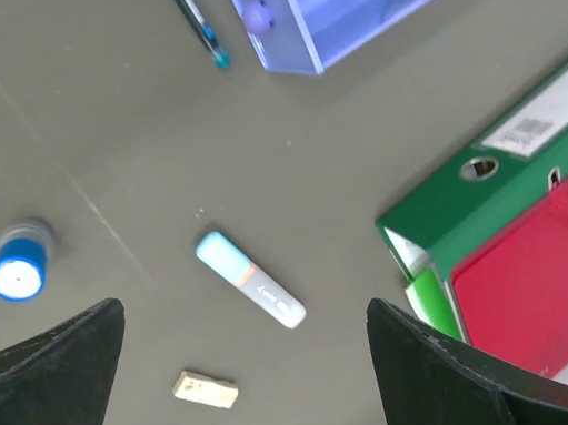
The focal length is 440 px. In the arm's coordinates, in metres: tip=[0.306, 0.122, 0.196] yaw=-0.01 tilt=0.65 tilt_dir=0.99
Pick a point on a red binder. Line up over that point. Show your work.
Red binder: at (534, 290)
Where the gripper would land: (149, 197)
Gap right in the image: about 0.324 m
Gap up in the image: about -0.095 m
Image right, in the arm's axes = (cos(yaw), sin(yaw)) = (cos(-0.01), sin(-0.01)) = (1.000, -0.010)
Image up, in the arm's axes = (-sin(yaw), cos(yaw)) = (0.010, 1.000)
Move = gap right * image right + gap up * image up = 0.324 * (1.000, -0.010) + (-0.095) * (0.010, 1.000) = (0.323, -0.098) m
New position = tip + move = (0.306, 0.122) + (0.323, -0.098) = (0.629, 0.024) m
Distance to move = sqrt(0.323^2 + (-0.098)^2) = 0.338 m
Lined up before moving (within 0.02 m)? 0.338 >= 0.02, so no
